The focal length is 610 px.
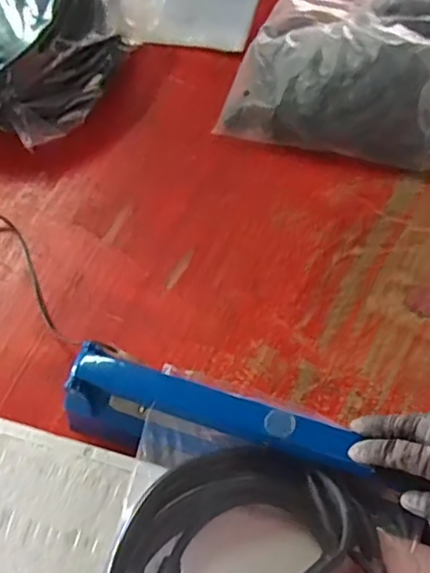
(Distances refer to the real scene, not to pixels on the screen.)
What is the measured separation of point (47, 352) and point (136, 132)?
0.30m

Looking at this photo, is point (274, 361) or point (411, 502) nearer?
point (411, 502)

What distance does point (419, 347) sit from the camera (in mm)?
646

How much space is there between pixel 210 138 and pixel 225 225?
0.11 m

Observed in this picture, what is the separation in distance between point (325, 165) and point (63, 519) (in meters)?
0.50

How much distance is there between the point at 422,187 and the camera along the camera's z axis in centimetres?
74.5

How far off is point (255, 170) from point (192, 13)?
0.820 ft

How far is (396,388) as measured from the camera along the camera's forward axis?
0.62 metres

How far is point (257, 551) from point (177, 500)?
0.09 meters

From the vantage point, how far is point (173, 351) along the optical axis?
65.7 centimetres

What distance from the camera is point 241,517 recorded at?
50.8 centimetres

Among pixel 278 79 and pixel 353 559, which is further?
pixel 278 79

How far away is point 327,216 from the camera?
729 mm

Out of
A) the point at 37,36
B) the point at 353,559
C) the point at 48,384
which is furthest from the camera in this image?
the point at 37,36

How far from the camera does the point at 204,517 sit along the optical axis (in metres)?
0.48

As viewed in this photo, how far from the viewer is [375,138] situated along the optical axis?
2.416 ft

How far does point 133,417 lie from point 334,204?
34.9 centimetres

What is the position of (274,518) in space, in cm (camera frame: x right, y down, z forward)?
(5.3, 20.2, 50.1)

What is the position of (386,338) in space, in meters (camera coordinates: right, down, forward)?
(0.181, 0.059, 0.654)

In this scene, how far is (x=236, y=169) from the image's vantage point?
2.547 ft

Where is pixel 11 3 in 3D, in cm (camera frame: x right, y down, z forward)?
(-21.6, -28.6, 74.5)

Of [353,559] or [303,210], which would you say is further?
[303,210]

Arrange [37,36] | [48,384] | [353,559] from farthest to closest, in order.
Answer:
[37,36]
[48,384]
[353,559]
